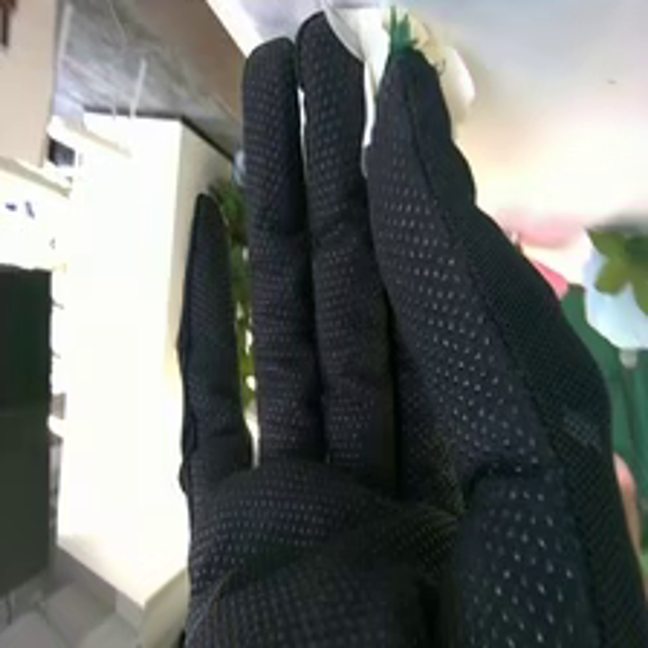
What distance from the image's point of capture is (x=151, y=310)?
9.683 ft

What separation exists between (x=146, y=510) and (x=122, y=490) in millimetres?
255

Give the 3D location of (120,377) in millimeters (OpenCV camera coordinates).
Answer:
(-1923, 292, 3014)

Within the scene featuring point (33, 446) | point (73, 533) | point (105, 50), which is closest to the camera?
point (33, 446)

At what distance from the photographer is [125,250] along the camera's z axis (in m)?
3.007

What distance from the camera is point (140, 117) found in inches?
119.06

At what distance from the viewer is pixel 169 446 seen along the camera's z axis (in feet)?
9.632

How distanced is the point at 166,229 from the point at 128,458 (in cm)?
122.6

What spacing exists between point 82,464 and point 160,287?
1.232 metres

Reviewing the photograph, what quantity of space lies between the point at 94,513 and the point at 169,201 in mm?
1760

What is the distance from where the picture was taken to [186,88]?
248.1 cm

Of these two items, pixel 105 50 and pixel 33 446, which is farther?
pixel 105 50

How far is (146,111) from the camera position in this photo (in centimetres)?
292.2

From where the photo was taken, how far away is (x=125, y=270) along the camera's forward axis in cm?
300.7

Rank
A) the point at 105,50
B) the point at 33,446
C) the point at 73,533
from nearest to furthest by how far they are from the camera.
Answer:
the point at 33,446 → the point at 105,50 → the point at 73,533

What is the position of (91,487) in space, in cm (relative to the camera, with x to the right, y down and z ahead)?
(-219.7, 86.8, 301.4)

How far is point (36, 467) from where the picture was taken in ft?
2.396

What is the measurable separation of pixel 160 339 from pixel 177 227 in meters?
0.595

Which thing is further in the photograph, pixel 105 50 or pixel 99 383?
pixel 99 383

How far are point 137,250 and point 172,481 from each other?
123.1 cm

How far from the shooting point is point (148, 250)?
9.697ft

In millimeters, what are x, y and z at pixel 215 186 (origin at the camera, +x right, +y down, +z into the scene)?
(-1115, -759, 3256)
